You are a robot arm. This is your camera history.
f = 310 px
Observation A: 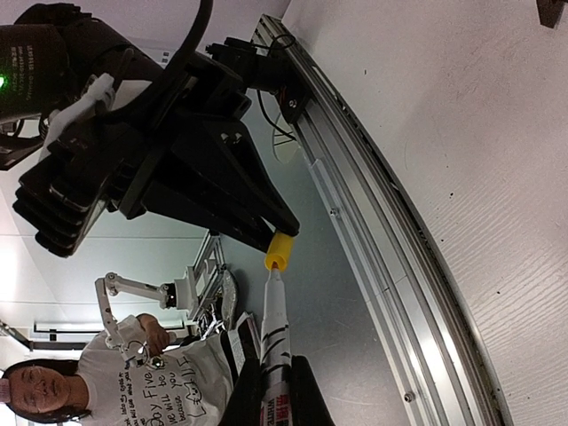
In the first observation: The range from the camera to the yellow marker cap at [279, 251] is 6.1 in.
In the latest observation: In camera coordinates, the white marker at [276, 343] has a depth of 3.8 in.
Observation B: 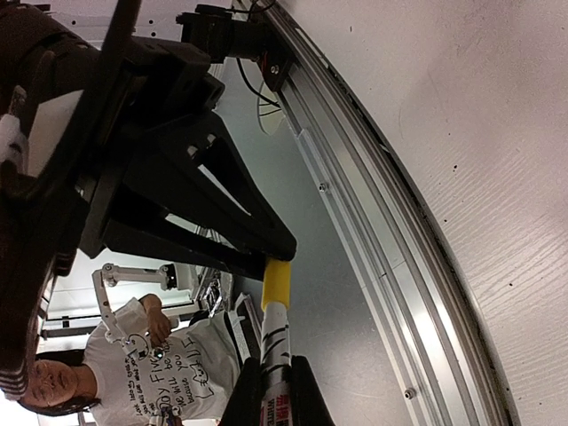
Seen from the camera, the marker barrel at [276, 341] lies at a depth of 3.8 in.
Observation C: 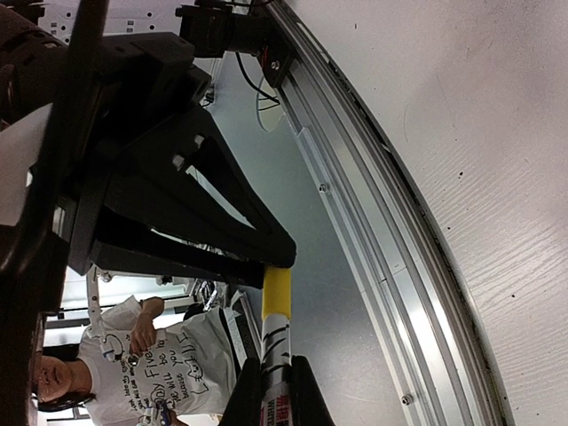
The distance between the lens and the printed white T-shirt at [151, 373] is 34.2 in.
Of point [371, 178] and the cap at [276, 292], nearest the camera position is the cap at [276, 292].
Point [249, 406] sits 2.6 in from the camera.
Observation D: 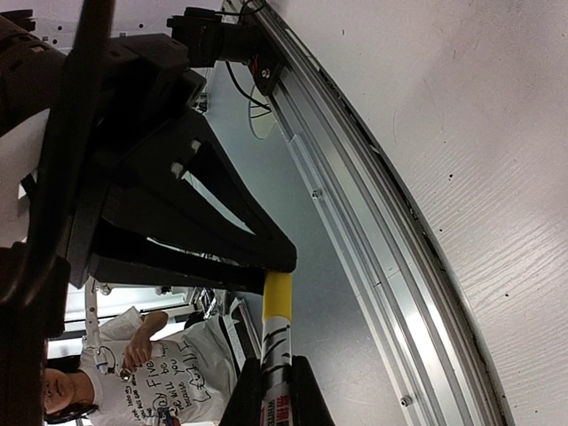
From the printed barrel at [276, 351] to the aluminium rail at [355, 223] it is 9.0 in.
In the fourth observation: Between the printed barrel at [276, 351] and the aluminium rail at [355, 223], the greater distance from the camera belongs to the aluminium rail.
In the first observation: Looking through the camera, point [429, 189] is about 11.0 in away.
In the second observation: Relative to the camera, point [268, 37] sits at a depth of 16.7 in.
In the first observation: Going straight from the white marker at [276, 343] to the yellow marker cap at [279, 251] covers 2.5 in.
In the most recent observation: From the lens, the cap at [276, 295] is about 4.6 in away.
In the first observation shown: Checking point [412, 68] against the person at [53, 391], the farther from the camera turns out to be the person at [53, 391].
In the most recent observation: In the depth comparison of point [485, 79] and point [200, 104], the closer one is point [485, 79].
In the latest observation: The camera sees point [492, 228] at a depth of 7.2 in.
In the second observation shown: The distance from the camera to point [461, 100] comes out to 7.8 in.
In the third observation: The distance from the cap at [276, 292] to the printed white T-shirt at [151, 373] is 39.2 in.
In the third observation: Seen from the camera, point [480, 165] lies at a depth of 7.5 in.
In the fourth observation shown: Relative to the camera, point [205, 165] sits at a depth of 5.0 in.
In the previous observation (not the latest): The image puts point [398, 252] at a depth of 10.2 in.
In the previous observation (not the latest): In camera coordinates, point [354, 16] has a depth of 11.2 in.
